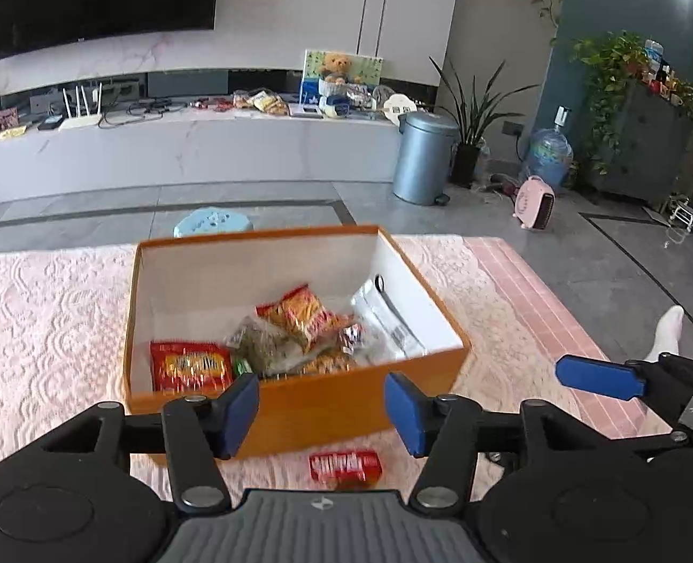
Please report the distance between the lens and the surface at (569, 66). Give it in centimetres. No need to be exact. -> Its depth is about 203 cm.
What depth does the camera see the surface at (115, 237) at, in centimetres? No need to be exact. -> Roughly 129 cm.
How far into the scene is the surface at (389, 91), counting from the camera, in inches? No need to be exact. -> Close to 74 in.
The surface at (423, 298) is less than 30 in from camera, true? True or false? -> True
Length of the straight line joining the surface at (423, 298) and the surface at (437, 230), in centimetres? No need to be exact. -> Around 130 cm, point to point.
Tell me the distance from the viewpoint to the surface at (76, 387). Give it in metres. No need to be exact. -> The depth is 0.36 m.
